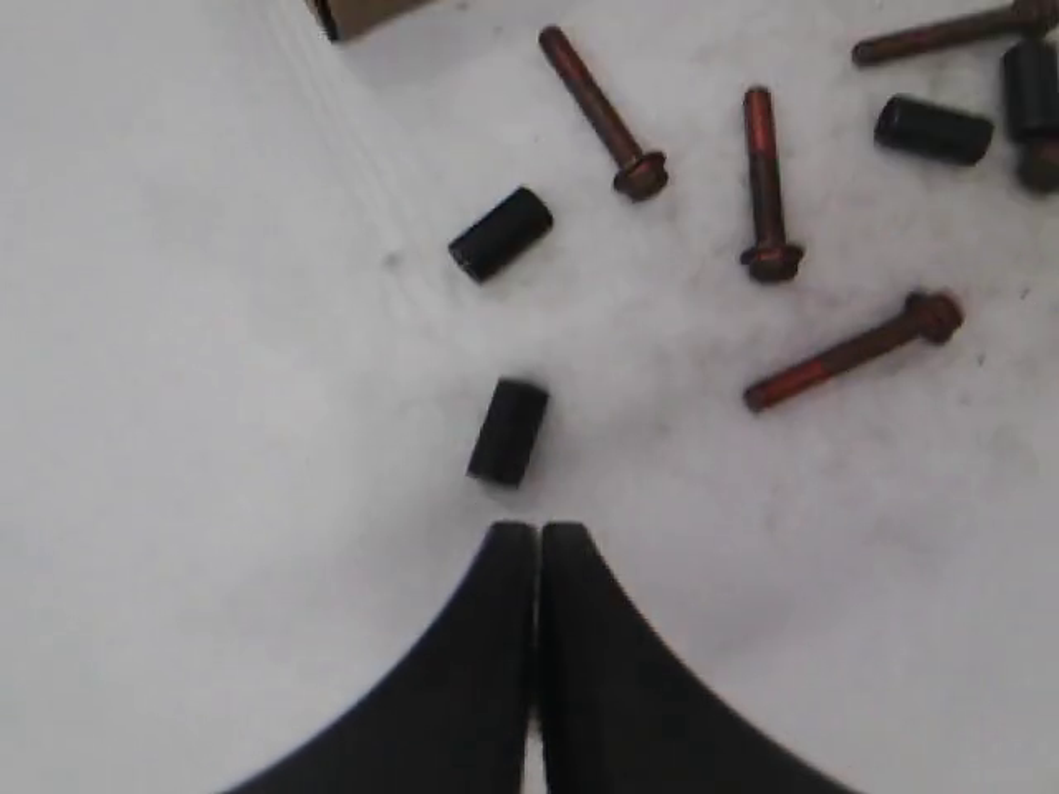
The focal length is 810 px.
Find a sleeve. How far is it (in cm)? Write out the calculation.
Pixel: (508, 430)
Edges: (492, 483), (527, 381)
Size in the image = √((527 - 492)² + (483 - 381)²) = 108 px
Actual size ≈ 3.7 cm
Distance from the camera = focal length × actual size / size in the image = 810 × 3.7 / 108 = 27.8 cm
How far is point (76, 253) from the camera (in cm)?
30.1
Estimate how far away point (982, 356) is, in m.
0.298
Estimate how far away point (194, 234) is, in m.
0.305
